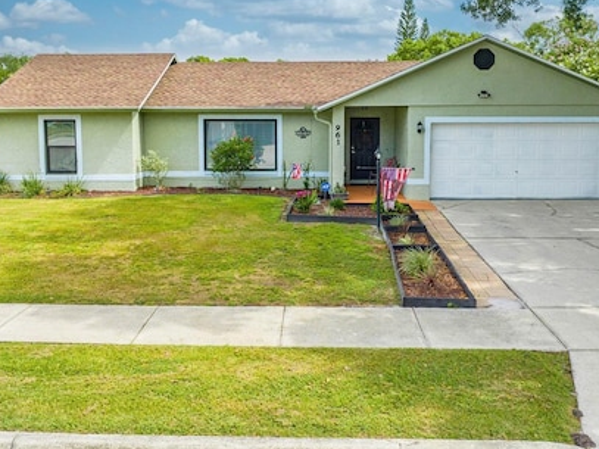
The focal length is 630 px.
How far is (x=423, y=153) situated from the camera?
1677cm

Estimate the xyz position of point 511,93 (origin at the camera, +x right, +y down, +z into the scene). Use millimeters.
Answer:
(5595, -3454, 16348)

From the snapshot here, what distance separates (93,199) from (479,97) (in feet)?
35.5

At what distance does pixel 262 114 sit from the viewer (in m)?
18.8

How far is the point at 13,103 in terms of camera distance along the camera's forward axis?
18.6 meters

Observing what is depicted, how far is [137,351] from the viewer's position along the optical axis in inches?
259

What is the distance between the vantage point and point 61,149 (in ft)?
62.5

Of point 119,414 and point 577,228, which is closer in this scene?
point 119,414

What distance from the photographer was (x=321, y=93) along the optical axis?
1935cm

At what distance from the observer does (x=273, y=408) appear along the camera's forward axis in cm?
524

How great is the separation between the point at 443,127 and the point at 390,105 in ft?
5.11

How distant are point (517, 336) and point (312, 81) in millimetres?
14816

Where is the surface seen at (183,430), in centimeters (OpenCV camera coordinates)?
(-87, 155, 493)

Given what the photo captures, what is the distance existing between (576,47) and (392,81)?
857 inches

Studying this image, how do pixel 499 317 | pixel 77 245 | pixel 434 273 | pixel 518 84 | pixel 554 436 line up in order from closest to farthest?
pixel 554 436
pixel 499 317
pixel 434 273
pixel 77 245
pixel 518 84

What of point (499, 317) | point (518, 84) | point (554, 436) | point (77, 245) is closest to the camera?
point (554, 436)

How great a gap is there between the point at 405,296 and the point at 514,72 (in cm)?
1044

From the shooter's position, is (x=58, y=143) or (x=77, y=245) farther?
(x=58, y=143)

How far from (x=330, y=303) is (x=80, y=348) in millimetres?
3056

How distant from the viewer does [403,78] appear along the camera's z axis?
1648cm

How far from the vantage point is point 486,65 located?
1627cm

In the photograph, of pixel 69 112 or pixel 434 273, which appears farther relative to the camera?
pixel 69 112

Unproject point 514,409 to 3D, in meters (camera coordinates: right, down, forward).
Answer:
(1.75, 1.51, 5.22)
